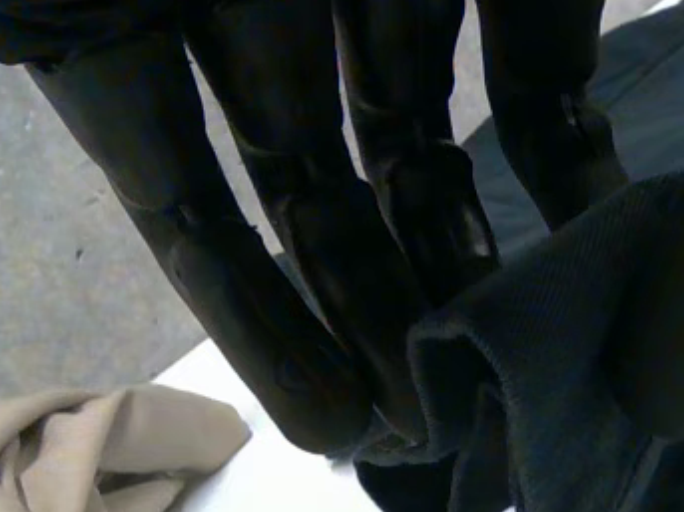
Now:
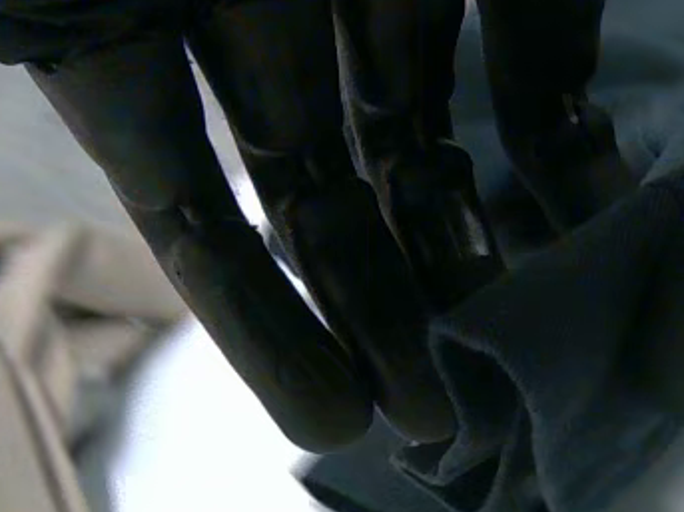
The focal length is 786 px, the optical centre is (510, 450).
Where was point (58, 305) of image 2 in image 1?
[99, 478]
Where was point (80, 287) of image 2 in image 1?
[121, 453]
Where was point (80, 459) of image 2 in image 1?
out of view
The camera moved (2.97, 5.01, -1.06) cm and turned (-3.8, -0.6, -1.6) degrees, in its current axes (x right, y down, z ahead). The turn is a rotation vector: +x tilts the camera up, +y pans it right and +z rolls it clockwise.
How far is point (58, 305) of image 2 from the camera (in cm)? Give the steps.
Same point in image 1: (99, 478)
Lens distortion: small
Corrected for the turn = (99, 478) rotated by (3.8, 0.6, 1.6) degrees = (109, 415)
Parallax in y = 415 − 305 = 110 px
Pixels from centre = 415 − 450 = -35 px
Depth = (focal length × move down − pixels from centre × move ahead) / parallax = (786 × 5.01 − (-35) × (-1.06)) / 110 = (3937.86 − 37.1) / 110 = 3900.76 / 110 = 35.5 cm
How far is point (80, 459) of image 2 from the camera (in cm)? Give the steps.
Same point in image 1: out of view, so can't triangulate
Depth ≈ 35.9 cm
